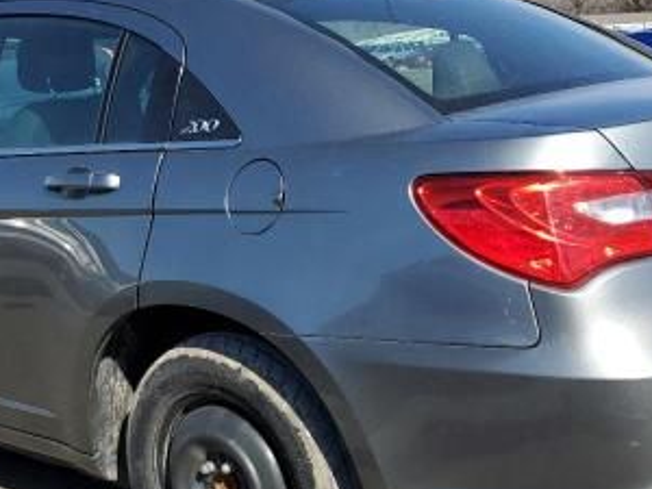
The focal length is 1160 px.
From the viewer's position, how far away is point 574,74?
3111 millimetres

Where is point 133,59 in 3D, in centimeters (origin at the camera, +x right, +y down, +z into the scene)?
(-52, -50, 316)

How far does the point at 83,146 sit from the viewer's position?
318 centimetres

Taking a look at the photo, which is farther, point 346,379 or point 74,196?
point 74,196

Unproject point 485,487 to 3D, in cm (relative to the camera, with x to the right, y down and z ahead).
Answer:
(34, 52, 245)

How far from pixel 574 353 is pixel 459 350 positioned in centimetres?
23

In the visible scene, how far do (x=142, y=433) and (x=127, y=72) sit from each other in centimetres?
98

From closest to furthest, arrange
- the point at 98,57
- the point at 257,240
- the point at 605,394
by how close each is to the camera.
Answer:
the point at 605,394, the point at 257,240, the point at 98,57

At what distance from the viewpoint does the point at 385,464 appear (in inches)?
100

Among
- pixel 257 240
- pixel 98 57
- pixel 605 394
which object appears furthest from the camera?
pixel 98 57

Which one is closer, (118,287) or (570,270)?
(570,270)

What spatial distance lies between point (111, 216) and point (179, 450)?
643 millimetres

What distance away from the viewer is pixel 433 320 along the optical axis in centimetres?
242

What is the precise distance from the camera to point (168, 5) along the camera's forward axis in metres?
3.15

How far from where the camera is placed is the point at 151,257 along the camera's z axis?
291cm

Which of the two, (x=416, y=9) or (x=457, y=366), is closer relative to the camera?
(x=457, y=366)

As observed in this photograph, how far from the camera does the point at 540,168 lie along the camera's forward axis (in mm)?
2363

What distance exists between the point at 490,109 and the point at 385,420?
2.44 ft

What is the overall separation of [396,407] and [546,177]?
0.58 meters

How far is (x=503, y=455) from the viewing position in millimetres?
2406

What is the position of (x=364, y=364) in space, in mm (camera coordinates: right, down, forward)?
(82, 261, 2515)

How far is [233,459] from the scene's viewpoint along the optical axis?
9.42ft

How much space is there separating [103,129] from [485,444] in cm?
142
